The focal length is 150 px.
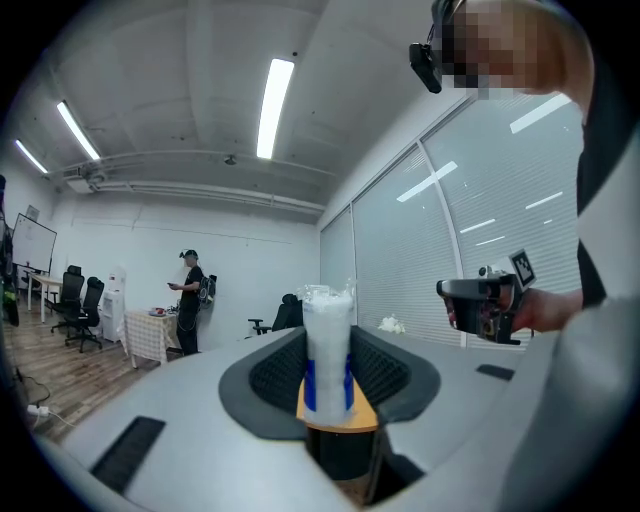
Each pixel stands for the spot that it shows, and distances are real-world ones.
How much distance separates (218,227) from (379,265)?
2.709 meters

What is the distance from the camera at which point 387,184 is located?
1378 millimetres

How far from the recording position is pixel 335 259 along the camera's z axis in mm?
2221

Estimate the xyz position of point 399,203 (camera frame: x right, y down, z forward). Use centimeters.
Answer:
(68.8, -45.4, 122.8)

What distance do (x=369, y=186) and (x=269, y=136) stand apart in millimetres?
1295

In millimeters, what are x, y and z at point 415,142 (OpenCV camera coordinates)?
(801, -965, 1001)

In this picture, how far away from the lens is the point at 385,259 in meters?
1.337

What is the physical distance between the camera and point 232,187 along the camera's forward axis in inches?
96.77

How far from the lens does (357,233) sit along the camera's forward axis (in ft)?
5.858

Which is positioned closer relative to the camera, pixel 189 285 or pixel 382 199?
pixel 382 199

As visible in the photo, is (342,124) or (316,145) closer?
(342,124)

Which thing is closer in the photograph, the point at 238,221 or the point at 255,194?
the point at 255,194

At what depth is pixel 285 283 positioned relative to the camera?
2.646 meters

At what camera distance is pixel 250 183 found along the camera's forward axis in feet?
8.423

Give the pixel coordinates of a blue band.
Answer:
(311, 377)

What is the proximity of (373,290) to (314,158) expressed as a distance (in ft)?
8.446

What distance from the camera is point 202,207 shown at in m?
2.358

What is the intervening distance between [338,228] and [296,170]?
57.97 inches
